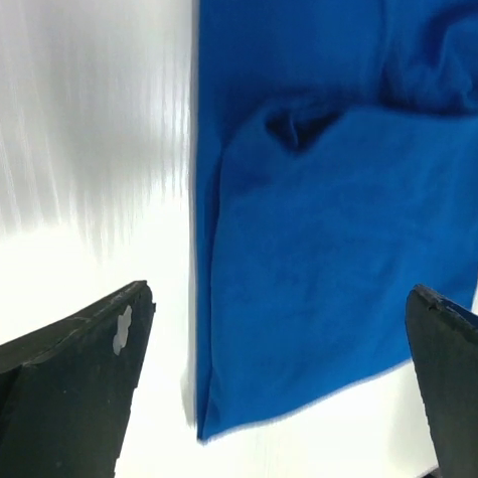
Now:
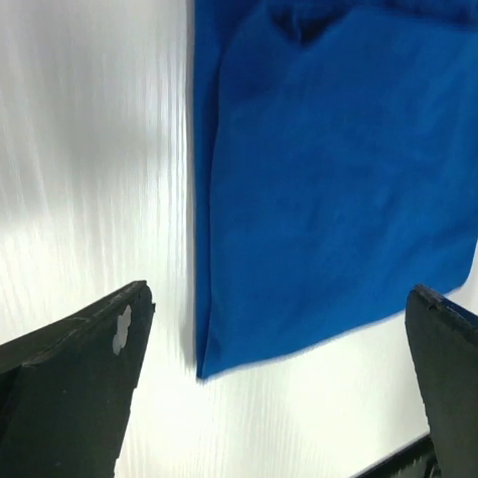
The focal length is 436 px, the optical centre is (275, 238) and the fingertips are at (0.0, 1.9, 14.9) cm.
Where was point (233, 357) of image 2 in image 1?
[233, 418]
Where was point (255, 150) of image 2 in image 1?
[254, 231]
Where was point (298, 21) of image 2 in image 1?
[294, 123]
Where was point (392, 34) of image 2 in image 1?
[388, 127]
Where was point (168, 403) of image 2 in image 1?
[170, 458]
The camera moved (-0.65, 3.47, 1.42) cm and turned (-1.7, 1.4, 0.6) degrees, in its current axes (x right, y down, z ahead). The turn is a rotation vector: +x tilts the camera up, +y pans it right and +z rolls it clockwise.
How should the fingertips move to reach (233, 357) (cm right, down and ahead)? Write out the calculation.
Same point in image 1: (233, 418)
Lens distortion: small
With the camera's turn undone = (233, 418) rotated by (1.7, -1.4, -0.6) degrees = (225, 404)
Parallax in y = 404 - 357 = 47 px
Pixels from centre = 404 - 238 = 166 px
Depth = (focal length · move down - pixels from centre · move ahead) / parallax = (436 · 3.47 - 166 · 1.42) / 47 = (1512.92 - 235.72) / 47 = 1277.2 / 47 = 27.2 cm
Right of the camera = (x - centre x) · depth / focal length = (233 - 275) · 27.2 / 436 = -2.6 cm
Down from the camera = (y - centre y) · depth / focal length = (357 - 238) · 27.2 / 436 = 7.4 cm
From the fingertips = (right, down, depth) - fingertips = (-2.6, 7.4, 27.2) - (0.0, 1.9, 14.9) = (-2.6, 5.5, 12.3) cm
Between the fingers? no
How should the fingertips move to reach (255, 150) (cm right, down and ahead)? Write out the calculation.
Same point in image 1: (254, 231)
Lens distortion: small
With the camera's turn undone = (254, 231) rotated by (1.7, -1.4, -0.6) degrees = (243, 218)
Parallax in y = 218 - 150 = 68 px
Pixels from centre = 218 - 238 = -20 px
Depth = (focal length · move down - pixels from centre · move ahead) / parallax = (436 · 3.47 - (-20) · 1.42) / 68 = (1512.92 - (-28.4)) / 68 = 1541.32 / 68 = 22.7 cm
Right of the camera = (x - centre x) · depth / focal length = (255 - 275) · 22.7 / 436 = -1.0 cm
Down from the camera = (y - centre y) · depth / focal length = (150 - 238) · 22.7 / 436 = -4.6 cm
From the fingertips = (right, down, depth) - fingertips = (-1.0, -4.6, 22.7) - (0.0, 1.9, 14.9) = (-1.0, -6.5, 7.8) cm
Between the fingers? no
